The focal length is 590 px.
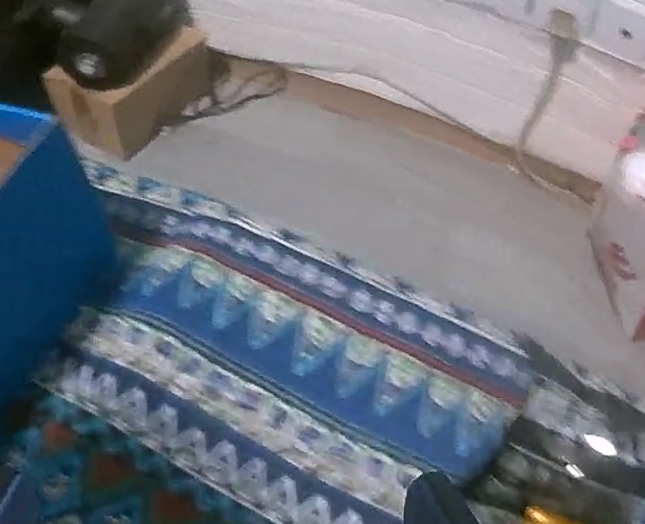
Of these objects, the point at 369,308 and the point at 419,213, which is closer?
the point at 369,308

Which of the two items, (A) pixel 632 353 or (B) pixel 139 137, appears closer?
(A) pixel 632 353

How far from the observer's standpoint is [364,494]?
27.4 centimetres

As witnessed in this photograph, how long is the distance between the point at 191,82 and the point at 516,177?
54.8 centimetres

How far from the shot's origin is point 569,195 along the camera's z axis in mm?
866

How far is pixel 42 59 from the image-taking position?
33.51 inches

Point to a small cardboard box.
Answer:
(138, 94)

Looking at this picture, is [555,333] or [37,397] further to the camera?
[555,333]

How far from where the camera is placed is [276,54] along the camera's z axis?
962mm

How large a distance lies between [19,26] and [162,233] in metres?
0.66

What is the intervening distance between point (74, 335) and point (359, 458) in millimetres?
173

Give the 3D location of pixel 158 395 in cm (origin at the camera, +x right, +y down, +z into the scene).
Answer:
(-8.2, 6.6, 28.3)

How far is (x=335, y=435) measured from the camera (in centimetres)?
28.8

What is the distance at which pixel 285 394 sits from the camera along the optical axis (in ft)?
0.97

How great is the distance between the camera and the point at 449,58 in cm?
81.7

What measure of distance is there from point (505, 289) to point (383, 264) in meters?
0.17

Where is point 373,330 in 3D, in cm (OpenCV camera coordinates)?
(2.7, 3.5, 31.0)

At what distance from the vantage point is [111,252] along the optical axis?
343mm
